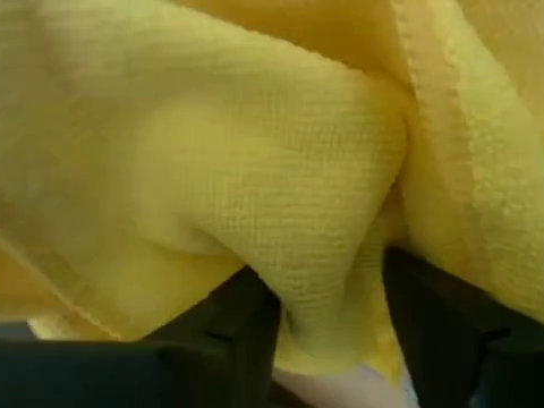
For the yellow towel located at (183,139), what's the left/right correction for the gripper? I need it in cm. left 4 cm
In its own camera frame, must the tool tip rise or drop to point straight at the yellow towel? up
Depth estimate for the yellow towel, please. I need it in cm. 8 cm
